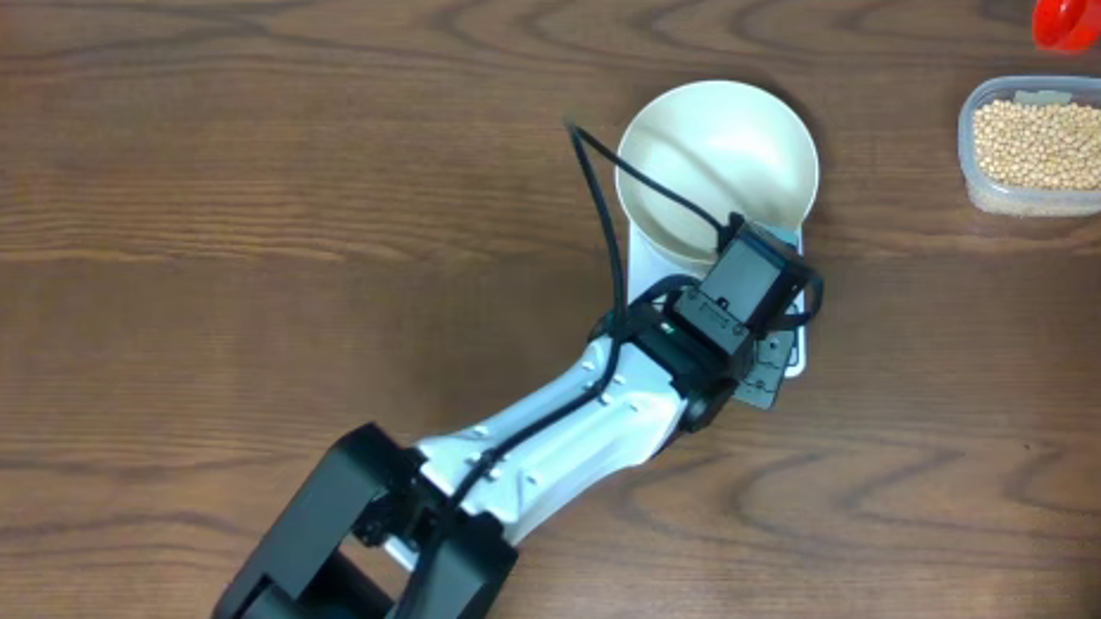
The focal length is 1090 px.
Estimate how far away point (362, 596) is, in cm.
47.5
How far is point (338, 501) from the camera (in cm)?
45.4
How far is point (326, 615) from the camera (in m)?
0.462
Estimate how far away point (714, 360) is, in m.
0.635
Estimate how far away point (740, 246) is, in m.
0.665
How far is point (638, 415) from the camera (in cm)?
56.9
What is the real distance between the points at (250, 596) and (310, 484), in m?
0.057
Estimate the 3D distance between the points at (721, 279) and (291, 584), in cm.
32.0
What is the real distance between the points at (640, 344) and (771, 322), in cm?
11.6
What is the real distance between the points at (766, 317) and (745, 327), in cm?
2.9
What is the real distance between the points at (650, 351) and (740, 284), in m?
0.086
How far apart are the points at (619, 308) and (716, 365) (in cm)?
7.1
